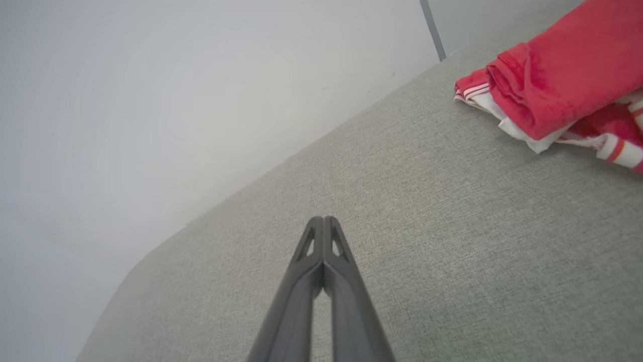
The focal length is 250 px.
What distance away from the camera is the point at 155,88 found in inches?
21.98

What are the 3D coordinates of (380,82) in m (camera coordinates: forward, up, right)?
(0.582, 0.223, 0.138)

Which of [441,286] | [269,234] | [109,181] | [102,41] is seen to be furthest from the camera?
[109,181]

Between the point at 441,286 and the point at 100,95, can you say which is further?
the point at 100,95

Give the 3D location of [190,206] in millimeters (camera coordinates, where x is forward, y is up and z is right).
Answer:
(770, -88, -405)

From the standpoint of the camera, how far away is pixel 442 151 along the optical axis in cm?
23.6

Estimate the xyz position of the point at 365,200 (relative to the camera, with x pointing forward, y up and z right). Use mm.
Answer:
(248, -22, 44)

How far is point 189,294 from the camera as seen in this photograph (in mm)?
324

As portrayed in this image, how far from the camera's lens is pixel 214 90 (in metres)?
0.575

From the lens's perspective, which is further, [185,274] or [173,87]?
[173,87]

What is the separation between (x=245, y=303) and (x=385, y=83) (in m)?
0.533

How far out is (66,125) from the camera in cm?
57.5

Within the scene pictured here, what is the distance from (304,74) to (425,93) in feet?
1.065

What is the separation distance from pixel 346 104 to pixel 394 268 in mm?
491

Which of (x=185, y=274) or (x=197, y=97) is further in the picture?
(x=197, y=97)

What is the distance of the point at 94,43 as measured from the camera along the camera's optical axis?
470mm

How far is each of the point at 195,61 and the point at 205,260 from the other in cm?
42.1

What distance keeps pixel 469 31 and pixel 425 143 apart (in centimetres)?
45.9

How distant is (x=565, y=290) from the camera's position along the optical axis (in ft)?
0.407

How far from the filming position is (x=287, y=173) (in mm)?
395

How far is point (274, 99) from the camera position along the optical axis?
596 millimetres

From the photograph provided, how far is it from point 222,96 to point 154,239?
23.03 inches

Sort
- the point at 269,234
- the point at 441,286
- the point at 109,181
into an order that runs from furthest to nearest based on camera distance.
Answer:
the point at 109,181, the point at 269,234, the point at 441,286
